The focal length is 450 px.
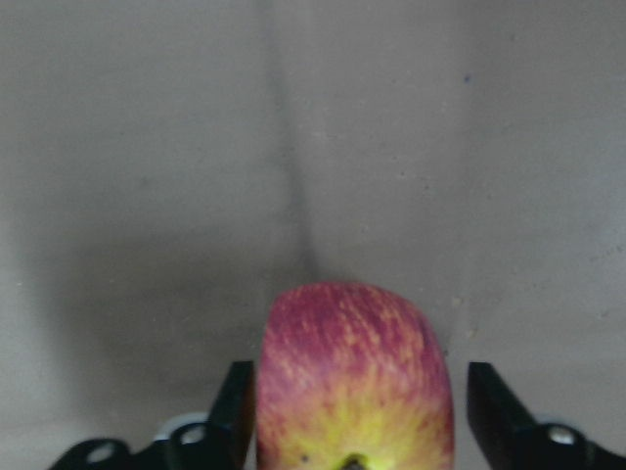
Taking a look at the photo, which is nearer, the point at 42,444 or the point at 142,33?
the point at 142,33

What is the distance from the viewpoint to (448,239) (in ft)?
0.513

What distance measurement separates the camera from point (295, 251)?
156mm

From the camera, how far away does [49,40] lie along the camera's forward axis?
0.461 ft

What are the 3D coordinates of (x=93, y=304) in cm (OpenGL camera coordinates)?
(-7.8, -2.4, -15.8)

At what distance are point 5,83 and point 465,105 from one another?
147 millimetres

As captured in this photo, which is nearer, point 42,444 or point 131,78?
point 131,78

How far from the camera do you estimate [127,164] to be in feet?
0.488

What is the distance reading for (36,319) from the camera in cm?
15.9

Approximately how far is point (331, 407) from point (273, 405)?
16 millimetres

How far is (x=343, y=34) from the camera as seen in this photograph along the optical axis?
0.142 m

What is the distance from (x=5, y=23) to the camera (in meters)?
0.139

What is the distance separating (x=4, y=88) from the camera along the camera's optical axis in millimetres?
143

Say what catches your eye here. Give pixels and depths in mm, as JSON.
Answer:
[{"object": "apple", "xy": [353, 383], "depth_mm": 119}]

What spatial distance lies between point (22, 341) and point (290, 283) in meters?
0.098

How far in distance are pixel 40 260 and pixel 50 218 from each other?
0.015m

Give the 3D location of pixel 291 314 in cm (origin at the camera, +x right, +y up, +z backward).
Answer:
(-0.8, -2.5, -14.2)

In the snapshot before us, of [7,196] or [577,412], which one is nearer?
[7,196]
